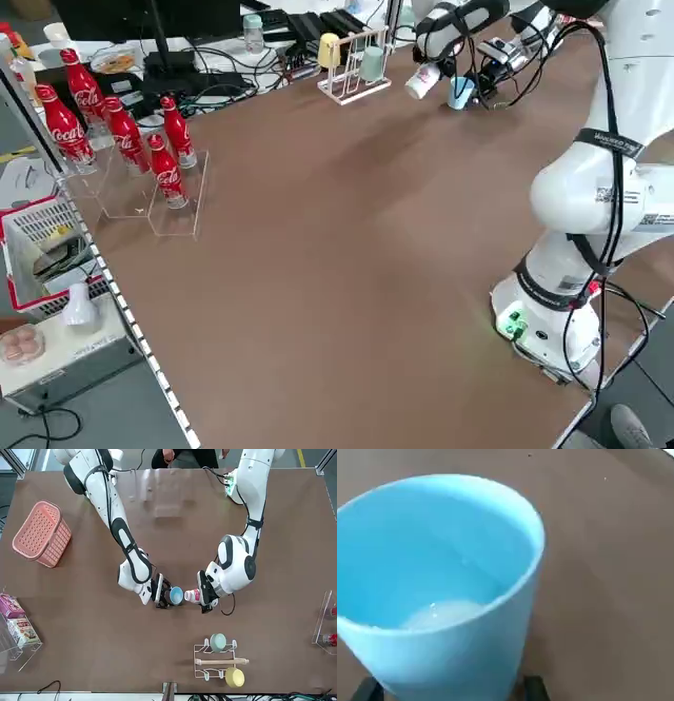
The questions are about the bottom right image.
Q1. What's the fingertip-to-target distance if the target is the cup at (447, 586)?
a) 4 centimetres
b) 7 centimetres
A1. a

